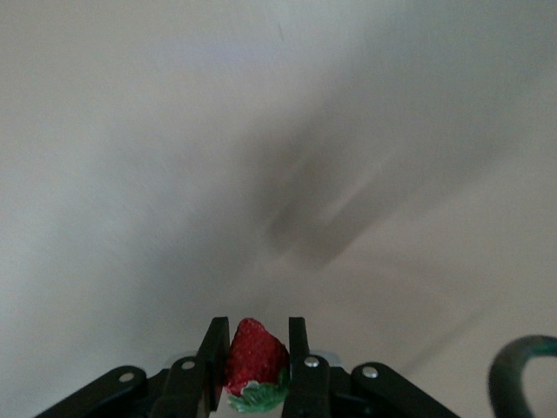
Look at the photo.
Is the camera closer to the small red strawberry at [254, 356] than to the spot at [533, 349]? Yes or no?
Yes
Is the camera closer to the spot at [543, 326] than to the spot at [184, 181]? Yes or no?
No
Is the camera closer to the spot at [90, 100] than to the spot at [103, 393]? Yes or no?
No
